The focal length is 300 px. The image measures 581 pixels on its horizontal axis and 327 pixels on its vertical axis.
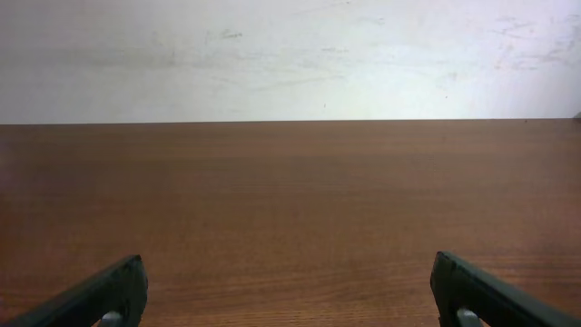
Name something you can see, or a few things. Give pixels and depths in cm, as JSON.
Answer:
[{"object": "pale wall", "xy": [290, 54], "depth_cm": 56.4}]

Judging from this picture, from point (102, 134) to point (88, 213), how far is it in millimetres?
248

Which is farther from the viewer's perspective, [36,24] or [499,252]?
[36,24]

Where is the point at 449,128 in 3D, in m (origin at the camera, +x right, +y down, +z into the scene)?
(0.336, -0.076, 0.622)

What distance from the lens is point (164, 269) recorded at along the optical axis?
30.0 centimetres

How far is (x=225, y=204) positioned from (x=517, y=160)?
1.650 ft

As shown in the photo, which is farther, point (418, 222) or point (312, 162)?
point (312, 162)

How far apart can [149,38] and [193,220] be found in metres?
0.368

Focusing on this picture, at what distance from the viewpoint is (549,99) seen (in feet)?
2.145

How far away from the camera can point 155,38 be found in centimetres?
53.2

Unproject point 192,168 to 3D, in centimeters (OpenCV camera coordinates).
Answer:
(-15.7, 0.7, 46.6)

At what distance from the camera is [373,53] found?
0.574 m

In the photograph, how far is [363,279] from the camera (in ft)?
0.976

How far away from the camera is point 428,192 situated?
0.427 metres

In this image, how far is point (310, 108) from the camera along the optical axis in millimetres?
624

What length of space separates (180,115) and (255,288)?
1.437 feet

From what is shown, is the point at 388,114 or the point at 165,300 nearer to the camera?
the point at 165,300

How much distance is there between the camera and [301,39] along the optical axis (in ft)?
1.812
